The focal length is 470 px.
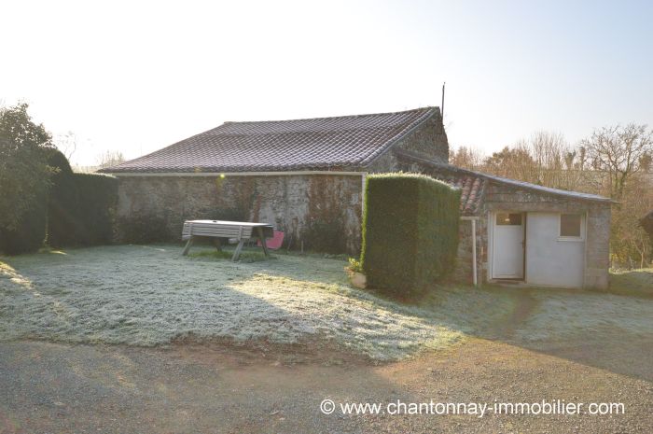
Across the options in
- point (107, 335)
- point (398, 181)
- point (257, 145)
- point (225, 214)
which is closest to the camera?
point (107, 335)

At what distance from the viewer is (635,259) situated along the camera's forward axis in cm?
2580

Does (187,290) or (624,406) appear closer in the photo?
(624,406)

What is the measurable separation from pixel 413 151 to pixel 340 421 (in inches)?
563

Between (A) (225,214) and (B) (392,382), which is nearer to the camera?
(B) (392,382)

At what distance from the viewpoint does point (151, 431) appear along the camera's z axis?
3.66 m

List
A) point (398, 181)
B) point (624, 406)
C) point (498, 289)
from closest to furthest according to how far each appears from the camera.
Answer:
point (624, 406) < point (398, 181) < point (498, 289)

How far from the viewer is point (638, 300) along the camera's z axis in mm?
12352

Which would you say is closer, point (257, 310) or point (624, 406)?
point (624, 406)

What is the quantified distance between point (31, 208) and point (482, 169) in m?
31.4

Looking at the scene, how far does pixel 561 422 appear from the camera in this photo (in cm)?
425

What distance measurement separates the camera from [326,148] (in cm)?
1644

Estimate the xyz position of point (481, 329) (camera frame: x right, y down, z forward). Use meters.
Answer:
(2.71, 1.97, 8.18)

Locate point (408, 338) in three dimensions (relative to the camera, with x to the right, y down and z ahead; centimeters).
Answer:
(118, 175, 675)

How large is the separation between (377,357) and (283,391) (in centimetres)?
158

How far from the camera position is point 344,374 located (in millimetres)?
5250

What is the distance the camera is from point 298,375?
201 inches

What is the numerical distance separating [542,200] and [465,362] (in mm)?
9172

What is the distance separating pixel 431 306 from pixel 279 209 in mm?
7138

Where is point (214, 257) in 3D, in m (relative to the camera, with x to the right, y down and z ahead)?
(-2.95, 1.05, 12.29)

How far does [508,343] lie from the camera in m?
7.13

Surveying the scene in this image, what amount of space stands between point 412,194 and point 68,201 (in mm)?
11460

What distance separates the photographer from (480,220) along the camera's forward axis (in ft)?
43.6
